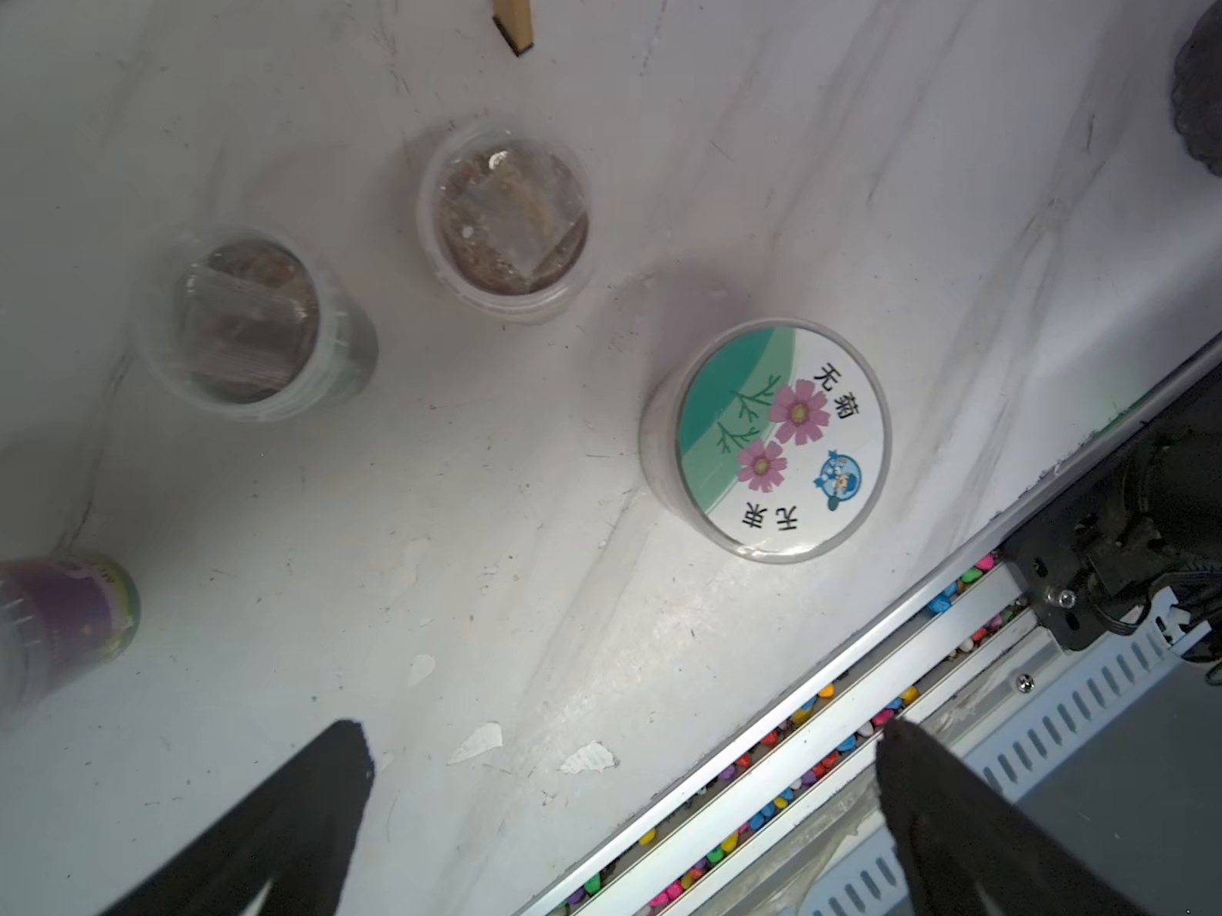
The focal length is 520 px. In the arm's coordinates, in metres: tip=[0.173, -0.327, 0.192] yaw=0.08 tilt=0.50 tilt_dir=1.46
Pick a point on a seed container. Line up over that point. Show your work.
Seed container: pixel (770, 441)
Going straight down, the gripper lands at: (594, 568)
Error right in the image ≈ 0.059 m
Error up in the image ≈ 0.057 m
Image right, in the arm's axes = (cos(yaw), sin(yaw)) = (cos(0.08), sin(0.08)) = (0.997, 0.080)
Image up, in the arm's axes = (-sin(yaw), cos(yaw)) = (-0.080, 0.997)
Move = error right × image right + error up × image up = 0.059 × (0.997, 0.080) + 0.057 × (-0.080, 0.997) = (0.054, 0.062) m
Goal = tip + move = (0.173, -0.327) + (0.054, 0.062) = (0.227, -0.265) m
Length of the move = √(0.054² + 0.062²) = 0.082 m
Lined up to begin with (within 0.02 m)? 0.082 ≥ 0.02, so no
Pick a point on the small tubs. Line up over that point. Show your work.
Small tubs: pixel (504, 218)
Going straight down, the gripper lands at: (594, 568)
Error right in the image ≈ -0.038 m
Error up in the image ≈ 0.139 m
Image right, in the arm's axes = (cos(yaw), sin(yaw)) = (cos(0.08), sin(0.08)) = (0.997, 0.080)
Image up, in the arm's axes = (-sin(yaw), cos(yaw)) = (-0.080, 0.997)
Move = error right × image right + error up × image up = -0.038 × (0.997, 0.080) + 0.139 × (-0.080, 0.997) = (-0.049, 0.136) m
Goal = tip + move = (0.173, -0.327) + (-0.049, 0.136) = (0.124, -0.191) m
Length of the move = √((-0.049)² + 0.136²) = 0.145 m
Lined up to begin with (within 0.02 m)? 0.145 ≥ 0.02, so no
